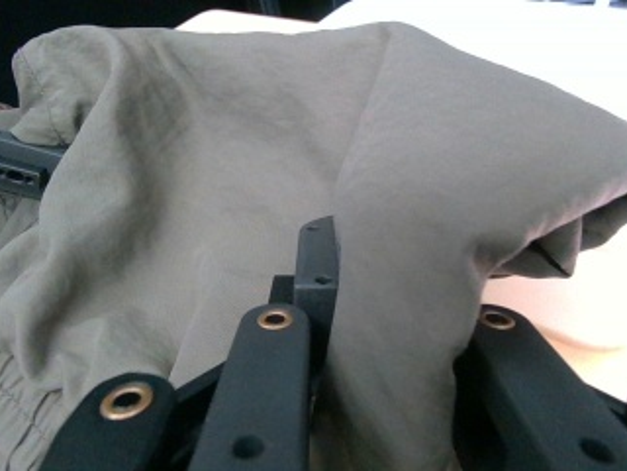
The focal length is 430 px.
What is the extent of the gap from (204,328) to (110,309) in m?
0.044

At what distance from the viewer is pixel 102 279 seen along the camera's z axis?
15.5 cm

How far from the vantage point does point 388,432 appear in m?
0.069

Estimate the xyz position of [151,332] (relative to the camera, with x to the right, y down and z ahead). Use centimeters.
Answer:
(-5.4, 3.2, 14.3)

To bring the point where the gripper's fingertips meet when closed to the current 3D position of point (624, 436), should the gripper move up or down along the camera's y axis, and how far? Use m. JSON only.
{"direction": "down", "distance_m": 0.017}

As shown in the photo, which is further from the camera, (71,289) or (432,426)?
(71,289)

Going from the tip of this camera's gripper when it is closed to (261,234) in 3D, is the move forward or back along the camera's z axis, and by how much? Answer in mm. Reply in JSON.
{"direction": "forward", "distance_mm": 37}

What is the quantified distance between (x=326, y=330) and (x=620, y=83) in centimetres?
43.1

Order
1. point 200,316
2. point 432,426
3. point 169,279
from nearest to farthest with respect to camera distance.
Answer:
point 432,426, point 200,316, point 169,279

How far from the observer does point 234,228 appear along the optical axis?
0.515 feet

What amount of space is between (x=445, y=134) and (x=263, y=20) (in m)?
0.621

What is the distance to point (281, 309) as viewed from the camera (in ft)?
0.246

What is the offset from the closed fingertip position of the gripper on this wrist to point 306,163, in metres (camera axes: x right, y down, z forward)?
(-0.013, -0.032, 0.038)

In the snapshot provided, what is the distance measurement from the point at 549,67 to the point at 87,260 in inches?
17.31

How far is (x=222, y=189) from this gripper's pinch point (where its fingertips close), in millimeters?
74

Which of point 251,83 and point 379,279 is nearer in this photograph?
point 379,279

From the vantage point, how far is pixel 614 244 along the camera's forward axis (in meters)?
0.263

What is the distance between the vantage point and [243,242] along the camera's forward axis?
151 mm

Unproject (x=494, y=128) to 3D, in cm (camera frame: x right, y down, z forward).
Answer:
(3.6, -2.1, 8.4)

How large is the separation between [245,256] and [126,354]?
0.161ft

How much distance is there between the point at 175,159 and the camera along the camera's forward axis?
0.171 m

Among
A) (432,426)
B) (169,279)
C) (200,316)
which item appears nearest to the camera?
(432,426)

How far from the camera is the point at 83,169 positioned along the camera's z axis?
0.532 feet

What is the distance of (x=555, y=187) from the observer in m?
0.072

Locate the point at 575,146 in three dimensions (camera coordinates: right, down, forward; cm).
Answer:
(4.9, -1.7, 7.9)

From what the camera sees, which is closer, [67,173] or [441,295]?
[441,295]

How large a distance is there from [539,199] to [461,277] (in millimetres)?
19
